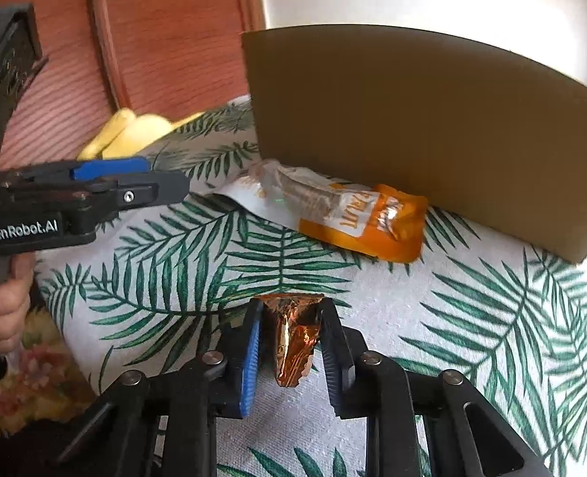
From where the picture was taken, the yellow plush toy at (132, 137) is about 555 mm away.
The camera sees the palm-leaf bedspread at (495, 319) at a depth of 111 mm.
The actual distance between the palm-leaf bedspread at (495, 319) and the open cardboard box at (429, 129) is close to 118 mm.
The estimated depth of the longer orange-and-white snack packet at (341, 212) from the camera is 158 mm.
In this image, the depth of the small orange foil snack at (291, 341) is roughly 93 mm.
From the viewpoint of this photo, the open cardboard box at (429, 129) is 144 mm away.
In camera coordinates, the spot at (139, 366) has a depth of 109 mm.
